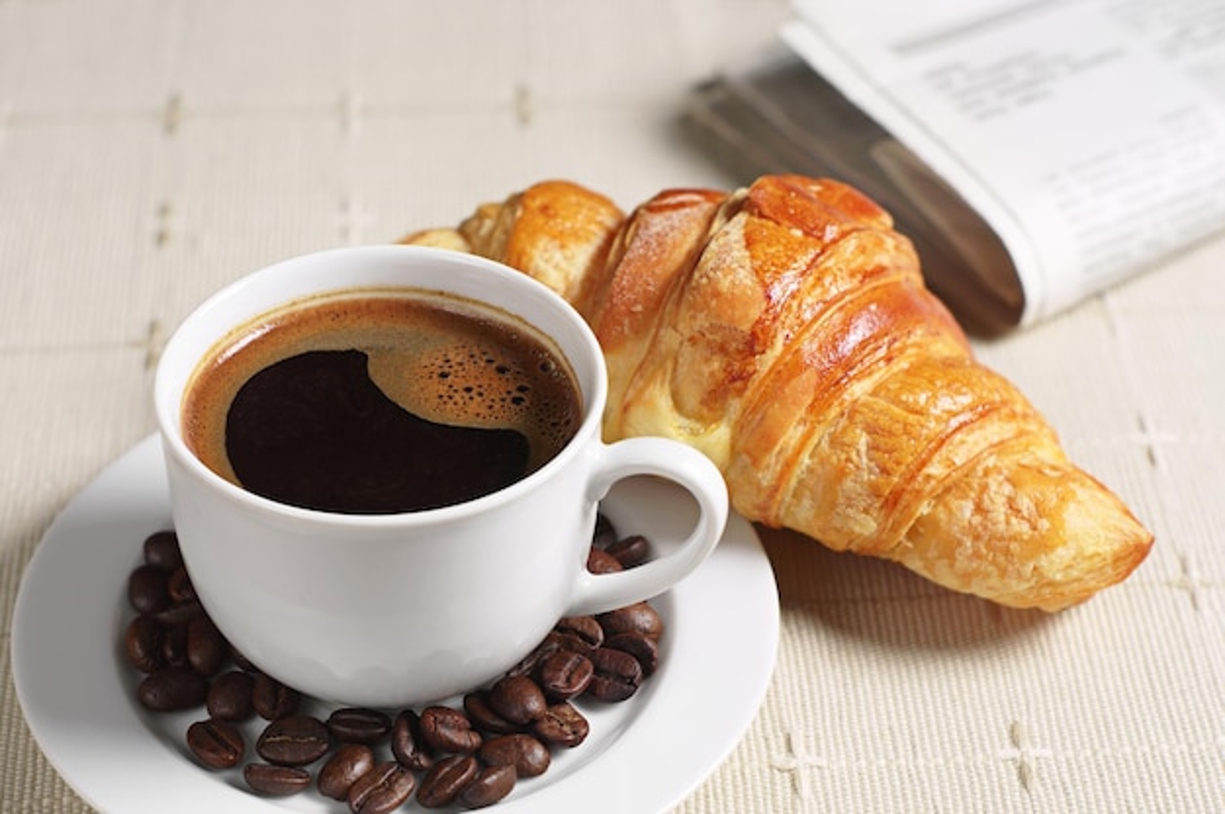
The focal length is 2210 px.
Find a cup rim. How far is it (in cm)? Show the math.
Location: (372, 253)
Edges: (153, 386), (603, 366)
Size in pixels = √((603 − 153)² + (386 − 366)²) = 450 px
True size ≈ 8.1 cm
Distance from the camera = focal length × true size ÷ size in pixels = 2210 × 8.1 ÷ 450 = 39.8 cm
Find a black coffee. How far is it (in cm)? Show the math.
Location: (382, 404)
Edges: (182, 415), (578, 396)
Size in pixels = √((578 − 182)² + (415 − 396)²) = 396 px
True size ≈ 7.4 cm
Distance from the camera = focal length × true size ÷ size in pixels = 2210 × 7.4 ÷ 396 = 41.3 cm
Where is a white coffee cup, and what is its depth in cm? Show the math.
Location: (417, 560)
Edges: (171, 505), (723, 525)
Size in pixels = √((723 − 171)² + (525 − 505)²) = 552 px
True size ≈ 9.8 cm
Distance from the camera = focal length × true size ÷ size in pixels = 2210 × 9.8 ÷ 552 = 39.2 cm
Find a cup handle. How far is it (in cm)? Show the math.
Location: (678, 558)
Edges: (613, 609), (687, 447)
Size in pixels = √((687 − 613)² + (609 − 447)²) = 178 px
True size ≈ 3.2 cm
Distance from the camera = focal length × true size ÷ size in pixels = 2210 × 3.2 ÷ 178 = 39.7 cm
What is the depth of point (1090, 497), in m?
0.453
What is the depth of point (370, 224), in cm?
59.3
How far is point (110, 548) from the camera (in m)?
0.436
